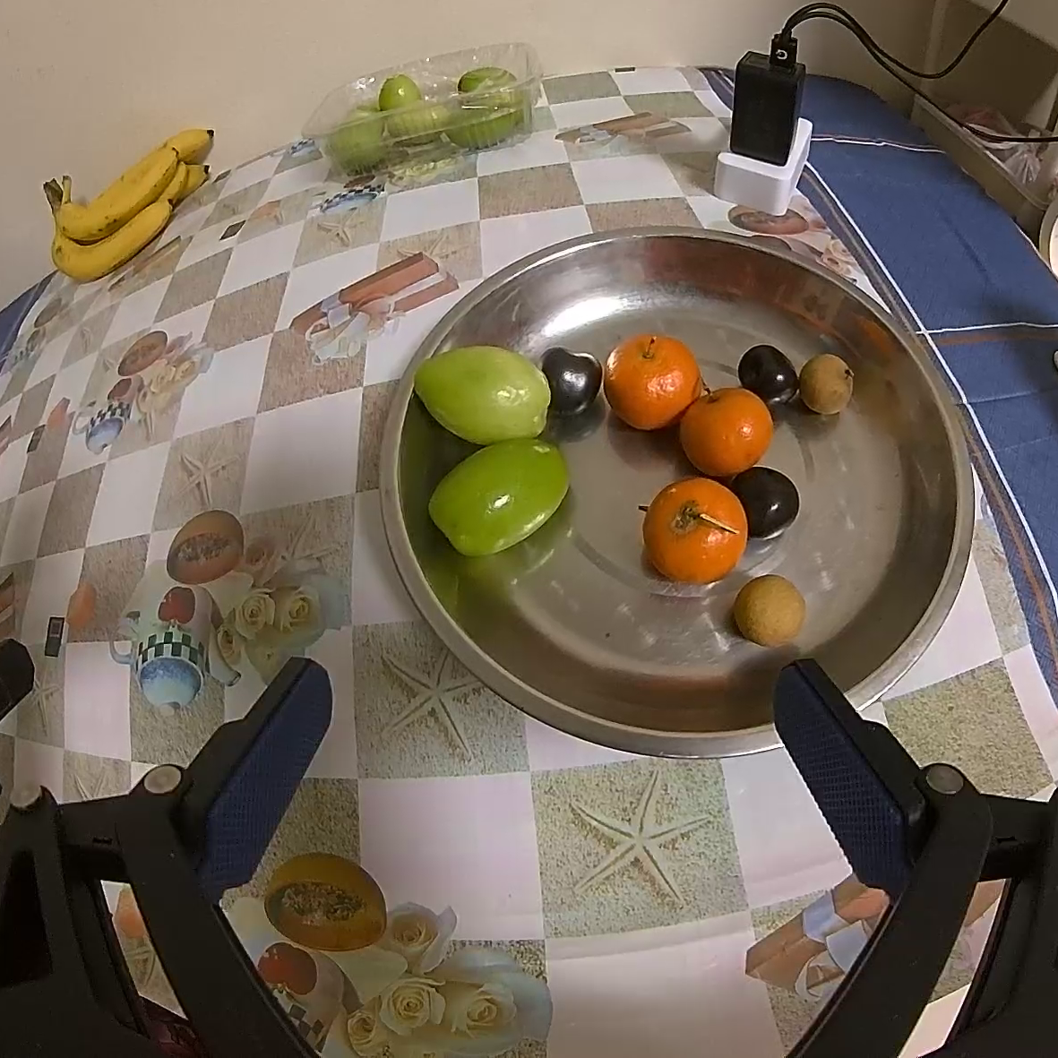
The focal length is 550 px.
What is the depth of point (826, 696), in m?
0.09
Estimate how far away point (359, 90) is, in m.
0.37
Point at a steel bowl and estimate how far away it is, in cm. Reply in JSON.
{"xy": [628, 659], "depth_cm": 18.8}
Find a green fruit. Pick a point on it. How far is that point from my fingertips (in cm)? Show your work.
Where the fingertips would meet: pixel (553, 661), depth ~ 12.9 cm
Green fruit: pixel (503, 489), depth ~ 19.2 cm
Ahead = object depth - fingertip depth = 19.2 - 12.9 = 6.3 cm
Right of the fingertips ~ -1.7 cm
Down from the fingertips ~ -4.4 cm
Straight-line distance = sqrt(ahead**2 + right**2 + down**2) = sqrt(6.3**2 + (-1.7)**2 + (-4.4)**2) = 7.9 cm
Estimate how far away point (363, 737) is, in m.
0.19
